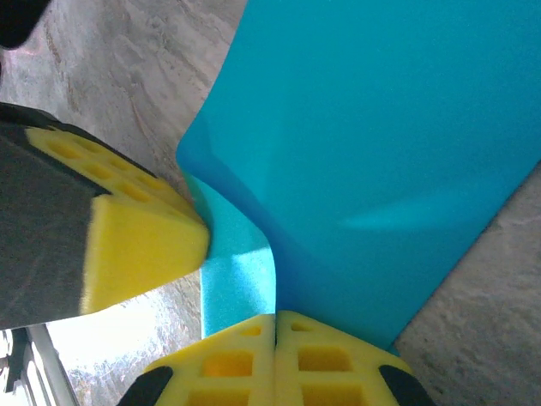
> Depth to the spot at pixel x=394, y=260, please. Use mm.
Depth: 75 mm.
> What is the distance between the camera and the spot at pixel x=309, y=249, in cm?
Maybe 9.1 cm.
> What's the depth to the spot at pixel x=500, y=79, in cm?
Maybe 6.2 cm.
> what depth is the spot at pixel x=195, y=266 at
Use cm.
It's roughly 11.3 cm from the lens.
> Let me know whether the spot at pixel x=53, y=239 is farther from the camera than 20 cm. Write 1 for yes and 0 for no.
0
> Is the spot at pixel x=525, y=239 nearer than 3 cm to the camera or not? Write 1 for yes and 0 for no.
0
